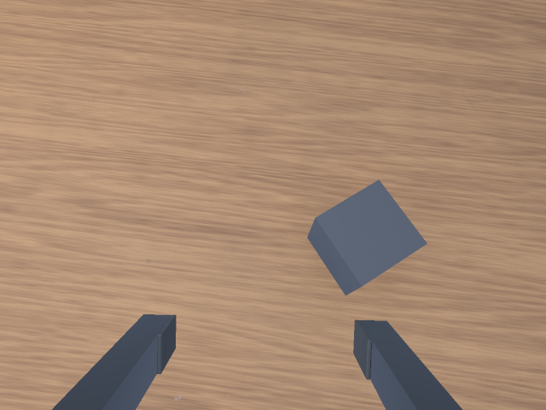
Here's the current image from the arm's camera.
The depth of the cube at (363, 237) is 5.1 inches.
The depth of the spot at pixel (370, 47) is 7.4 inches.
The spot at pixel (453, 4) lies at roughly 7.8 inches from the camera.
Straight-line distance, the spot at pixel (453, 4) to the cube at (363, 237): 5.7 inches.
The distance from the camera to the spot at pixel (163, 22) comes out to 7.5 inches.
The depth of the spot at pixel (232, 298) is 5.8 inches.
